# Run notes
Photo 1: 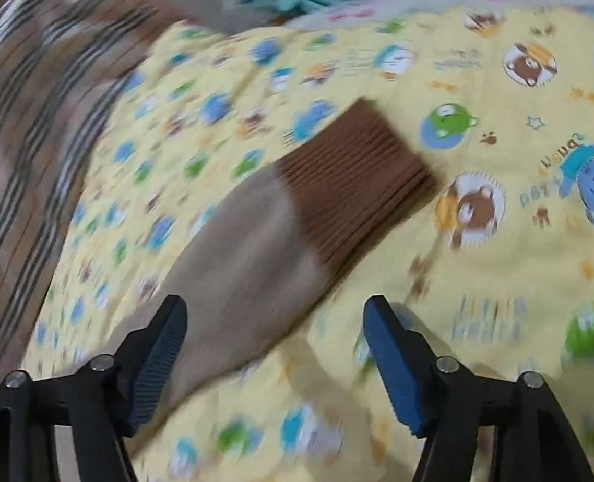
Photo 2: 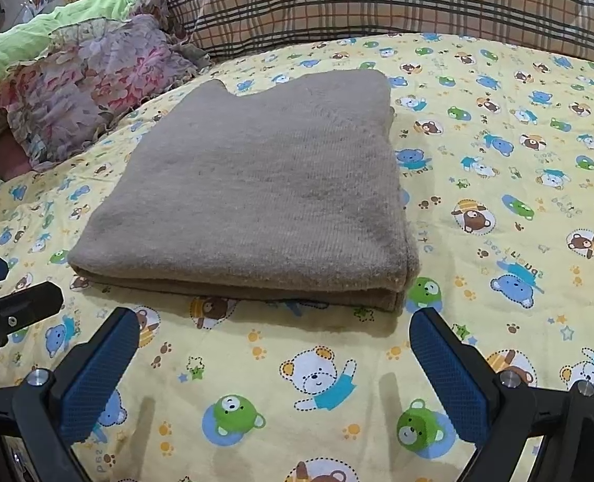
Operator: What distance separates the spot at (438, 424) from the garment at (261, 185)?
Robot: Approximately 6in.
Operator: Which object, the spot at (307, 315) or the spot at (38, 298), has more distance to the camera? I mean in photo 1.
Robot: The spot at (38, 298), I'd say.
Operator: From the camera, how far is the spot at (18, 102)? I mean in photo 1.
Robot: The spot at (18, 102) sits about 15in away.
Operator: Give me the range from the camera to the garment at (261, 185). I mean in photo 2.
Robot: It's 7in away.
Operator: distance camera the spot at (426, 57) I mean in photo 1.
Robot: 6in or so.
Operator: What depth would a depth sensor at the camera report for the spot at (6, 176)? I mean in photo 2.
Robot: The spot at (6, 176) sits about 17in away.
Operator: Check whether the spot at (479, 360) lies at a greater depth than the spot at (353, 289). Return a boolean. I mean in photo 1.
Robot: False
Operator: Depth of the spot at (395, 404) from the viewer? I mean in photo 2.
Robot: Roughly 5in.
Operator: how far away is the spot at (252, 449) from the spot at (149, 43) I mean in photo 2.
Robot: Around 28in, point to point.
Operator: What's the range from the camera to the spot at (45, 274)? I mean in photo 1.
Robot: 15in.
